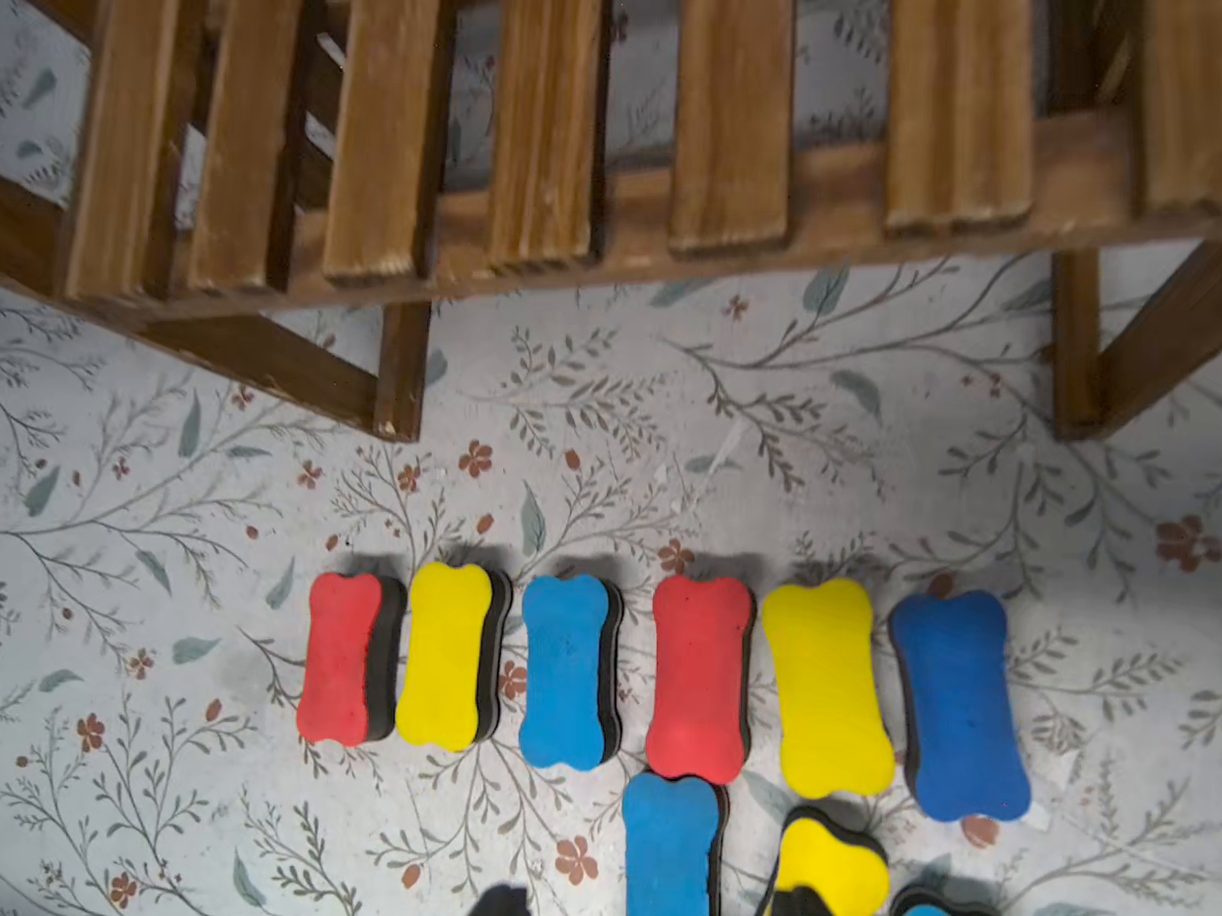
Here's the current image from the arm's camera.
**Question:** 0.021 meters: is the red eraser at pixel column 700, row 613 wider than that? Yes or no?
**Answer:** Yes

